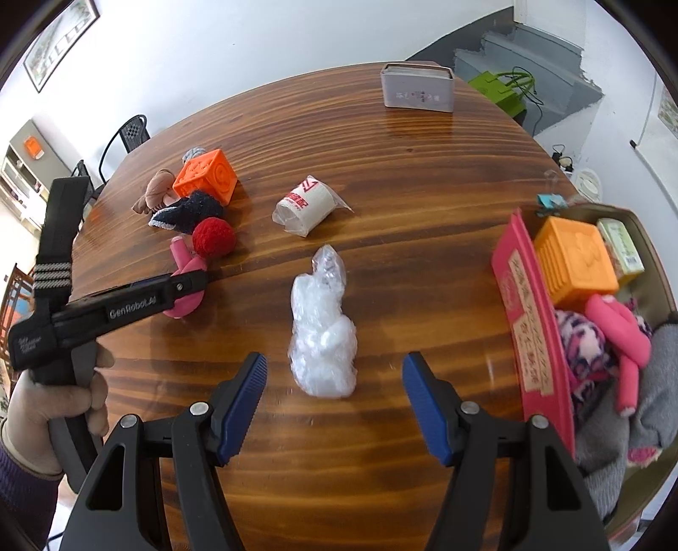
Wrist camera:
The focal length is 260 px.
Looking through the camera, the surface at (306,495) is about 5.2 inches away.
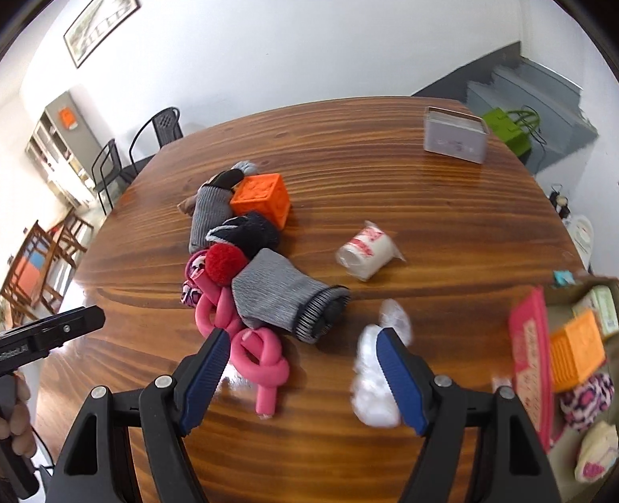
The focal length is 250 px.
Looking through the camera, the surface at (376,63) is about 50.5 inches away.
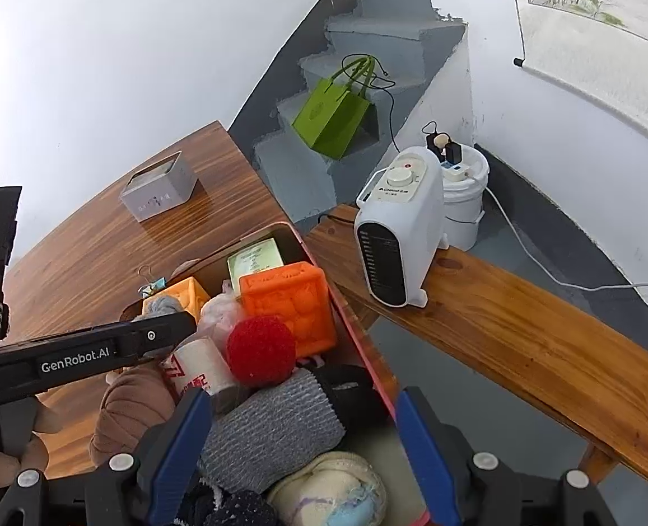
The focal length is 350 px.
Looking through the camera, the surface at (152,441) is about 2.9 inches away.
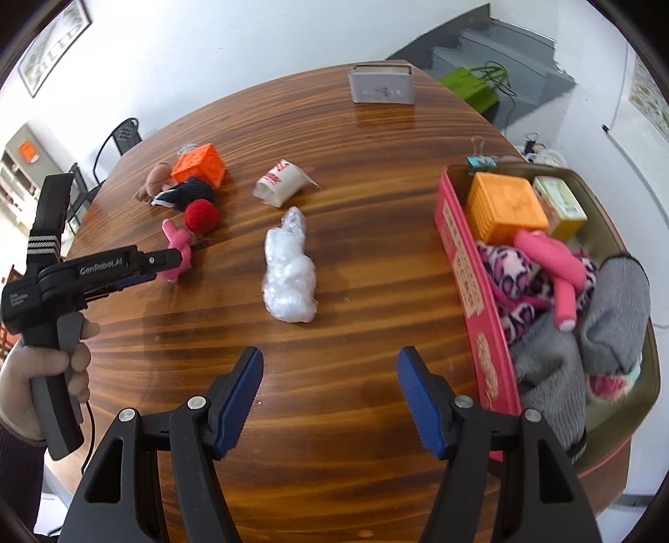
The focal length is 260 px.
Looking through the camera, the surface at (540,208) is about 5.7 inches away.
